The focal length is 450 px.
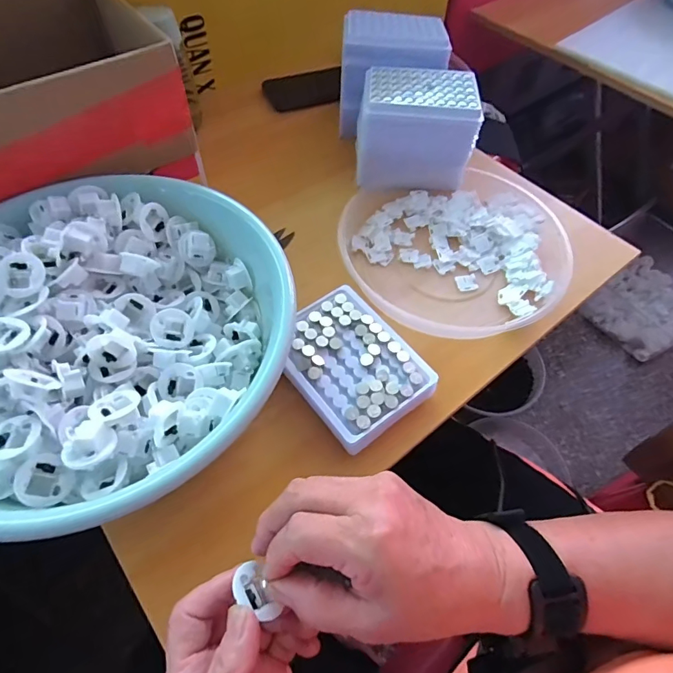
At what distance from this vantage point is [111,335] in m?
0.341

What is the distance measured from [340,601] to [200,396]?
0.180m

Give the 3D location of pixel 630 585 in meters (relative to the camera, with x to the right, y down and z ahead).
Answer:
(0.182, 0.155, 0.278)

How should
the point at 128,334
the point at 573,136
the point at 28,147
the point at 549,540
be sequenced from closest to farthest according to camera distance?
the point at 549,540
the point at 128,334
the point at 28,147
the point at 573,136

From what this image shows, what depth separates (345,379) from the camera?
405mm

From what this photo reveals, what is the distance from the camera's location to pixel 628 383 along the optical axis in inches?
41.84

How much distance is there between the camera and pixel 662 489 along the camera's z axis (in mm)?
617

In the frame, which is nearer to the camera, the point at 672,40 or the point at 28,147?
the point at 28,147

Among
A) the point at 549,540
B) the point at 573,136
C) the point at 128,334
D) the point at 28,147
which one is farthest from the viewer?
the point at 573,136

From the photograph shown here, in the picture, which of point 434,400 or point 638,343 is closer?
point 434,400

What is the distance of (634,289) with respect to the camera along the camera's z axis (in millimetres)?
1200

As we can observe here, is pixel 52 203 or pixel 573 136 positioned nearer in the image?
pixel 52 203

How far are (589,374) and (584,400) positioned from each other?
80 millimetres

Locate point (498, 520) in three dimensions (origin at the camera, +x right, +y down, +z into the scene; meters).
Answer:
(0.106, 0.121, 0.294)

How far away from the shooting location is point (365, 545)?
228mm

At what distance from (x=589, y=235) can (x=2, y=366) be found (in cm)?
62.8

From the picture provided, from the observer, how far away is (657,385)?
3.482 ft

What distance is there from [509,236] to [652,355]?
785 millimetres

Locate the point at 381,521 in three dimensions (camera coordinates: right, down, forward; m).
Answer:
(0.024, 0.098, 0.236)

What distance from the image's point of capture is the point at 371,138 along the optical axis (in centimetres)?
53.0

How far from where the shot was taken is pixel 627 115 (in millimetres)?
1180

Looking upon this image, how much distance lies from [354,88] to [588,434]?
34.21 inches

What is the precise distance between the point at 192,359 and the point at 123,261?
10.8cm
